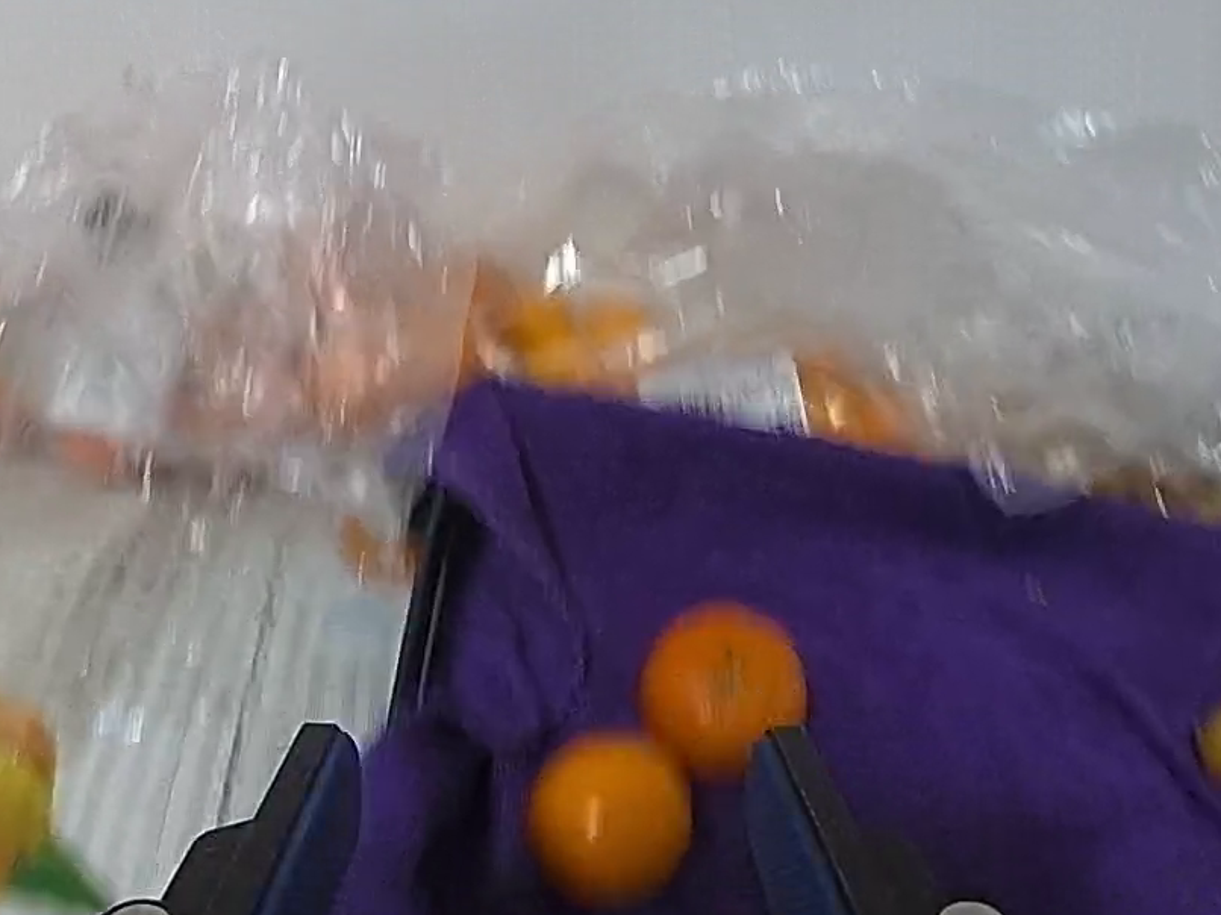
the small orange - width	3 centimetres
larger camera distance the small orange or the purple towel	the purple towel
